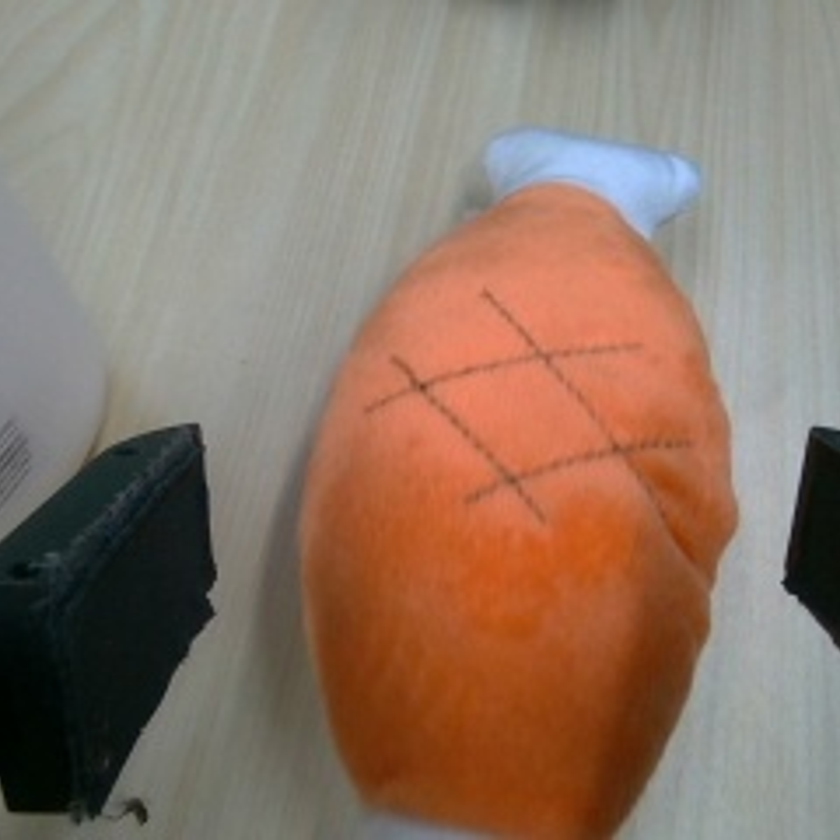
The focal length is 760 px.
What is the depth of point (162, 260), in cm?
20.2
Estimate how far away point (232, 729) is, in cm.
15.1
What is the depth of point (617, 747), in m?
0.11
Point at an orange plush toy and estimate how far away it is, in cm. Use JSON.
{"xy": [519, 516], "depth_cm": 11.6}
